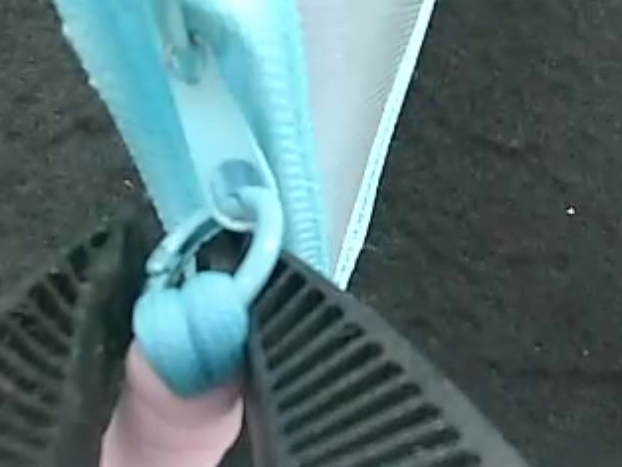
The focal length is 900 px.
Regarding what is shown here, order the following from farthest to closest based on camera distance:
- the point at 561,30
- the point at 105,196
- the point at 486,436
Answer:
the point at 561,30 > the point at 105,196 > the point at 486,436

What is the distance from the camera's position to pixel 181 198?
0.403 feet

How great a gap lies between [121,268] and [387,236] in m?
0.12

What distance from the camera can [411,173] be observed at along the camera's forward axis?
0.767 feet

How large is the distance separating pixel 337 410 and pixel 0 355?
3.7 centimetres

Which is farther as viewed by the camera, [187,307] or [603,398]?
[603,398]

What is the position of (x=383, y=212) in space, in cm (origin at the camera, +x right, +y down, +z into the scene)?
(1.8, -0.5, 22.7)

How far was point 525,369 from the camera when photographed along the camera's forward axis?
221mm

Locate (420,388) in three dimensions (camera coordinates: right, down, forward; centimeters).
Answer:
(1.1, 1.6, 9.6)

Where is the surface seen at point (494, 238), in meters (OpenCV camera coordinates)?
(0.046, 0.001, 0.234)

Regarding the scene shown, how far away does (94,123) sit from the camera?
0.21m

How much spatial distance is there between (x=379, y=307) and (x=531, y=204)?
0.06 meters

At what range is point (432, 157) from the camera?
238 millimetres

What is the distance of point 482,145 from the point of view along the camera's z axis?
245 mm

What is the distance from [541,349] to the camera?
22.5 cm

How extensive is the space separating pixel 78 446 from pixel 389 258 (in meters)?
0.13

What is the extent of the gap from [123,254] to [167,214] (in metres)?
0.01

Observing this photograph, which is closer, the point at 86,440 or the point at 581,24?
the point at 86,440

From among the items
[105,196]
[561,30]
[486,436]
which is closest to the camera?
[486,436]

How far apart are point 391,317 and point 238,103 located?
11.5 centimetres

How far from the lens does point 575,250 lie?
9.43 inches

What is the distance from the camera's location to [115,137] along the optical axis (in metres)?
0.21

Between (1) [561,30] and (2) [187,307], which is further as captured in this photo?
(1) [561,30]
